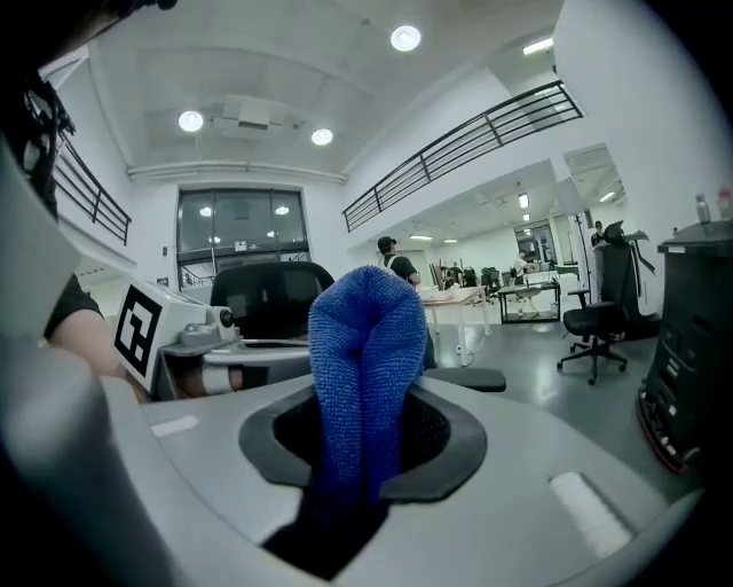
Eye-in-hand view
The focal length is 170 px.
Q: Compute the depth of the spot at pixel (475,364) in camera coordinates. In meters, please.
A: Maybe 1.672 m.
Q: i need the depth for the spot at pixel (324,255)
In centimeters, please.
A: Its depth is about 507.4 cm.
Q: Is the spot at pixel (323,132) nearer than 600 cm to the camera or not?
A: yes
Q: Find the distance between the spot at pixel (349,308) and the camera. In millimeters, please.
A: About 77 mm from the camera.
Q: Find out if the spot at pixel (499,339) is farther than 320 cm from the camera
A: no
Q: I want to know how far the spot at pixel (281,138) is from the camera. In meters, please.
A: About 3.540 m.
